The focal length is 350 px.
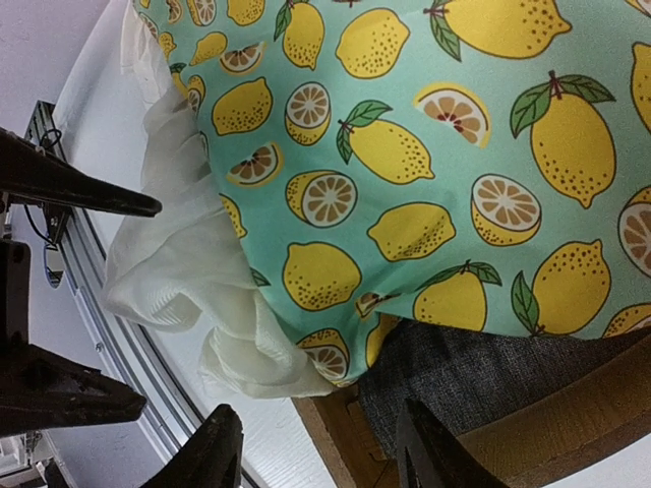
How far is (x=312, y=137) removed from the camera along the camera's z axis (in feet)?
0.339

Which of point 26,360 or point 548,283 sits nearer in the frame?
point 548,283

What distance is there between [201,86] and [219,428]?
0.114 meters

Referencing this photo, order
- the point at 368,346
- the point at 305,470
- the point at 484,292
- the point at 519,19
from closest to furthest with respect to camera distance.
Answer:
the point at 519,19
the point at 484,292
the point at 368,346
the point at 305,470

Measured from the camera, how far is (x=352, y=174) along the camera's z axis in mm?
99

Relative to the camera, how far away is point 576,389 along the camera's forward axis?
0.305 ft

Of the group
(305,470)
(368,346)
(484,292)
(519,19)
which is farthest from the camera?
(305,470)

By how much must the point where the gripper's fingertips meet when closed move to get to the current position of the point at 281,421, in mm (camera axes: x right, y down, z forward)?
(-29, 85, 152)

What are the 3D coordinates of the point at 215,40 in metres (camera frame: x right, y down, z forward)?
(-0.042, -0.084, 0.122)

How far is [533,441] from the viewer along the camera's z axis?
88 mm

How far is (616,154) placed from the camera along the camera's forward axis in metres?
0.049

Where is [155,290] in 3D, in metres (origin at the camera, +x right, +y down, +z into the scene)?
(-0.054, 0.015, 0.107)

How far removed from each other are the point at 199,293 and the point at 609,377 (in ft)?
0.462

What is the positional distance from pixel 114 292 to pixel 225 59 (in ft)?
0.332

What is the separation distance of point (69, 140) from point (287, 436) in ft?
1.692

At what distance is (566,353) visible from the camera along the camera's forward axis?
0.319ft

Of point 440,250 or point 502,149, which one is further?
point 440,250

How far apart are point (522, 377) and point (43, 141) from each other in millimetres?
674

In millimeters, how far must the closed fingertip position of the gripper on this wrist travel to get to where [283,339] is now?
27

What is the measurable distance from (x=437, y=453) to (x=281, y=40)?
0.427 ft

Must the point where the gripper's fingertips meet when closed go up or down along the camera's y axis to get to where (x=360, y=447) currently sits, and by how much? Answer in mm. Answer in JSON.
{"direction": "down", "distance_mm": 31}

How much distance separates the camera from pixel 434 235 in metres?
0.093

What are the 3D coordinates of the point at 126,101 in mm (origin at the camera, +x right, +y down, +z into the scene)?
(-232, -174, 354)

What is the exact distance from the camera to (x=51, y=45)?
40.3cm

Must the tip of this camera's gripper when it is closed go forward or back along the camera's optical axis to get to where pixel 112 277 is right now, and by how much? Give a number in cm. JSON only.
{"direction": "forward", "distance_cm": 3.6}

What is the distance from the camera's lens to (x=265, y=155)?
0.107m

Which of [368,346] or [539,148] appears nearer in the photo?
[539,148]
